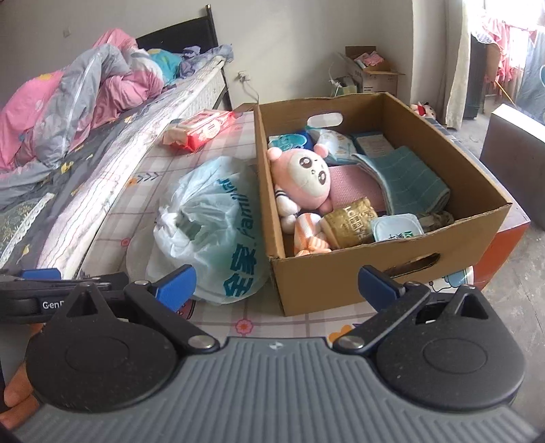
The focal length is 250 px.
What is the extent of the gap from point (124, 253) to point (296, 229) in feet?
1.017

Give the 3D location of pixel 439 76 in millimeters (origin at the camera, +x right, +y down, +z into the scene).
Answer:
(1122, -902, 1316)

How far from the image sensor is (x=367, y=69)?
1520 mm

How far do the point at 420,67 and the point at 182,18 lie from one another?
1803 mm

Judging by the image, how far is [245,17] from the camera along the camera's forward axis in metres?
1.557

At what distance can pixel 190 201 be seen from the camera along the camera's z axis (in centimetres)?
31.2

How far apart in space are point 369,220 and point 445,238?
117mm

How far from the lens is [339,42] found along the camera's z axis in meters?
1.689

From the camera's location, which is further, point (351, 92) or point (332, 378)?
point (351, 92)

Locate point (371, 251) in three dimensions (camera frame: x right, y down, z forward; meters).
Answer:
(0.088, 0.040, 0.223)

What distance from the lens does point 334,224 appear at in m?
0.323

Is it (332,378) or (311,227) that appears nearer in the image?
(332,378)

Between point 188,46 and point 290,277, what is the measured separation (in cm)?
203.8

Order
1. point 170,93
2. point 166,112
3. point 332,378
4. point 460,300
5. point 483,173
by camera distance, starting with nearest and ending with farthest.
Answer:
point 332,378 → point 460,300 → point 483,173 → point 166,112 → point 170,93

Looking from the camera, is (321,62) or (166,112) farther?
(321,62)

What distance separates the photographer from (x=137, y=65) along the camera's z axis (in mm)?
962

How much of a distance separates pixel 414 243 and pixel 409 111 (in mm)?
290

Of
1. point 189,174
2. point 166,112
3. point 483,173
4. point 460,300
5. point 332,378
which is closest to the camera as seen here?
point 332,378

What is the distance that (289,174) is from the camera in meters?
0.361

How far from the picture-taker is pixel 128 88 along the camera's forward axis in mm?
973

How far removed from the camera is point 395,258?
0.774ft

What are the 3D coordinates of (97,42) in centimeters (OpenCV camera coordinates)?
(-104.7, -97.1, 97.3)

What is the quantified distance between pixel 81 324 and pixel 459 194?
1.330 feet
